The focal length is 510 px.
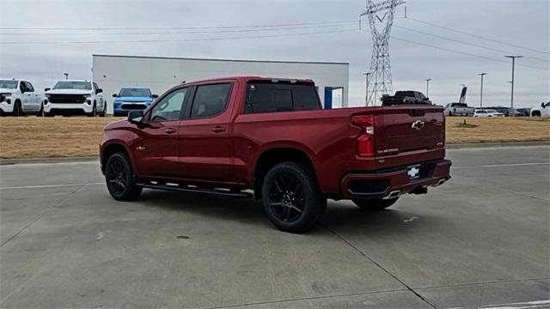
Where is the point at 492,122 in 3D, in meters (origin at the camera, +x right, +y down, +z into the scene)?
(11.46, -1.69, 26.83)

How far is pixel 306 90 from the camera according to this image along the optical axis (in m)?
7.62

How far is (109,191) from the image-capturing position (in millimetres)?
8883

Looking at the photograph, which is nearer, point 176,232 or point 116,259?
point 116,259

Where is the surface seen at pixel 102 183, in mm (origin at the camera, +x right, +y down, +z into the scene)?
(-3658, 611, 10828)

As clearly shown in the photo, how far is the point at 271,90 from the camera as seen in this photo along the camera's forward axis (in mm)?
7199

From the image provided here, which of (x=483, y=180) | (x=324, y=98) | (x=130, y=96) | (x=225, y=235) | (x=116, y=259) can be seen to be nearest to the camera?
(x=116, y=259)

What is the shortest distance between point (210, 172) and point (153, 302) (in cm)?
310

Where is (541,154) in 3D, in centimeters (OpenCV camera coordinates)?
(877, -1, 1677)

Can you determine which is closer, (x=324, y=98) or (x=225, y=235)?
(x=225, y=235)

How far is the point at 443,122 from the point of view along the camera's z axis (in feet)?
22.2

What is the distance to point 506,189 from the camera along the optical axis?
9688mm

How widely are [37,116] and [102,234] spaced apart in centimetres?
2060

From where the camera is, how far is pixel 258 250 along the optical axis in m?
5.58

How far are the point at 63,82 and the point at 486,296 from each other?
21434 millimetres

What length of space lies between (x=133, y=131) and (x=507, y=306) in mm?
6163

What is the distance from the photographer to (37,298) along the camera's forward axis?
4.21 metres

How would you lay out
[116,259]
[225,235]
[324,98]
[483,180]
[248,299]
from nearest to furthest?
[248,299] → [116,259] → [225,235] → [483,180] → [324,98]

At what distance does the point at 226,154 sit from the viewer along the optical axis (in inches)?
270

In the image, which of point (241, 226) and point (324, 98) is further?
point (324, 98)

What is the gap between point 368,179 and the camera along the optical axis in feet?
18.3

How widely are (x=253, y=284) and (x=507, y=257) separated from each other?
108 inches

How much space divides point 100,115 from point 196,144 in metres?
19.2
